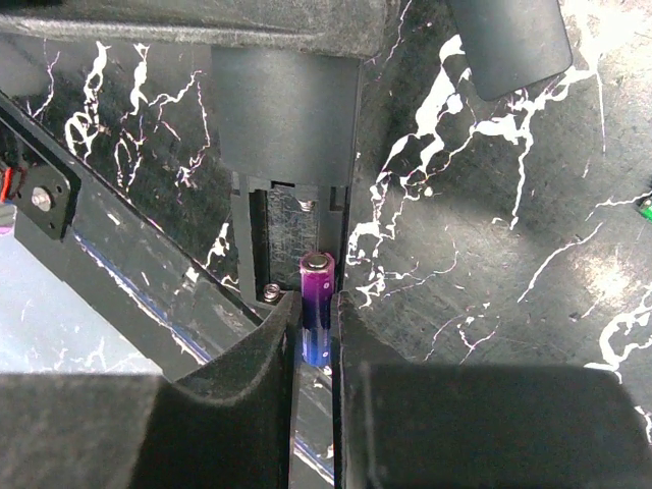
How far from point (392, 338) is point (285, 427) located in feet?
0.563

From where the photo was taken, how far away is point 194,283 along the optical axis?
32.5 centimetres

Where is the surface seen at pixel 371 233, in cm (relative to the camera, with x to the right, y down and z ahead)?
(2.5, -0.6, 24.3)

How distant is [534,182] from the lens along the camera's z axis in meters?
0.196

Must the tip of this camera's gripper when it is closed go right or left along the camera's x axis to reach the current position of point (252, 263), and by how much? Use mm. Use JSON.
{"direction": "left", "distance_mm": 21}

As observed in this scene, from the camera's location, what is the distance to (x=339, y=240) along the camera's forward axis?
138 mm

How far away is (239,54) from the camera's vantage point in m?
0.107

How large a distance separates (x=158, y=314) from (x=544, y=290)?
28.2 cm

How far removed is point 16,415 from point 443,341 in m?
0.236

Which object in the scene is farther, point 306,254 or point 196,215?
point 196,215

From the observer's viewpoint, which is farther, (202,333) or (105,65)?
(202,333)

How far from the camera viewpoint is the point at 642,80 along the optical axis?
166mm

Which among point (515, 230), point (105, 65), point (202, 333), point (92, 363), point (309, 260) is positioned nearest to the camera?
point (309, 260)

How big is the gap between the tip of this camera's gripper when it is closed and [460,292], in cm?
11.2

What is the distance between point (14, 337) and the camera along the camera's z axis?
0.489m

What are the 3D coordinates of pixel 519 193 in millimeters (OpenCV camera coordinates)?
(89, -24, 201)

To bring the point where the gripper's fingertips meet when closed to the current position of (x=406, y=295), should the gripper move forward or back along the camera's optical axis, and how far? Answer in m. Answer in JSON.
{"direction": "forward", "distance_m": 0.098}

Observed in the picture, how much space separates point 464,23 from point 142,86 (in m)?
0.196

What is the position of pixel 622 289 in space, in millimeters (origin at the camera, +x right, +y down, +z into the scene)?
(135, 21, 195)

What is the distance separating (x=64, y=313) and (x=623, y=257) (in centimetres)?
44.6

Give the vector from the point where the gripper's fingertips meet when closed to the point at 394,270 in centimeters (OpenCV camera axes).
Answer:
(4.1, -0.5, 9.6)

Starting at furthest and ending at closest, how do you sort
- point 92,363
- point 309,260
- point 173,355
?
point 92,363
point 173,355
point 309,260

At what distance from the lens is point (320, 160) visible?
120 mm

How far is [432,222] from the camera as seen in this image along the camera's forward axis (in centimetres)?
22.5

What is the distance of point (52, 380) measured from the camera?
34mm

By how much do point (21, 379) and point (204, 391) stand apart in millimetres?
35

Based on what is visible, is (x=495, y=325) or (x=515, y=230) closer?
(x=515, y=230)
